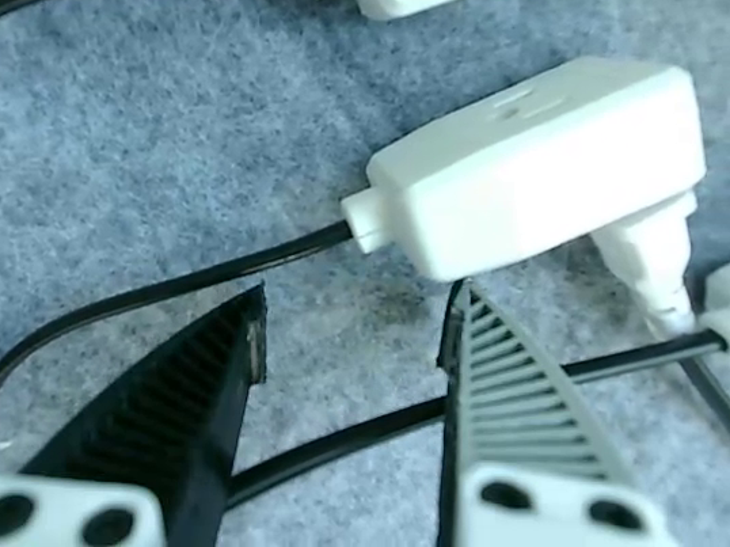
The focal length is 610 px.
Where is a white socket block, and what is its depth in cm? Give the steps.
Position in the image: (544, 186)
Endpoints: (357, 241), (695, 97)
Apparent size = sqrt((695 - 357)**2 + (241 - 97)**2) = 367 px
Physical size ~ 5.6 cm
Depth = focal length * physical size / apparent size = 610 * 5.6 / 367 = 9.3 cm
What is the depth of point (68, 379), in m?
0.129
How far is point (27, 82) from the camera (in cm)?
11.2
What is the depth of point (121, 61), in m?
0.112
